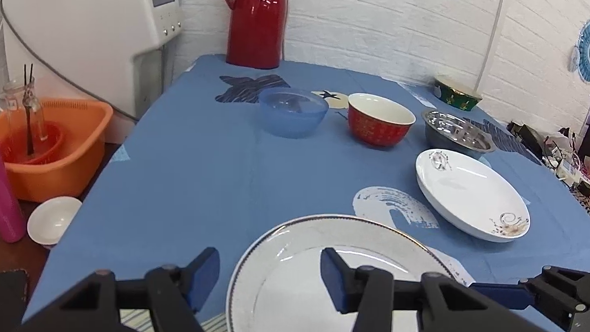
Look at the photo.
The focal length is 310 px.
**Give your best guess for how wide the red bowl seen at (379, 125) is. (in centimetres)**
~9.3 centimeters

**How much distance separates the camera from the green bowl seen at (456, 94) (centimetres)?**
~72.6 centimeters

**Along the viewing direction, how far away is the small white bowl seen at (54, 221) (centimetres)?**
~41.4 centimeters

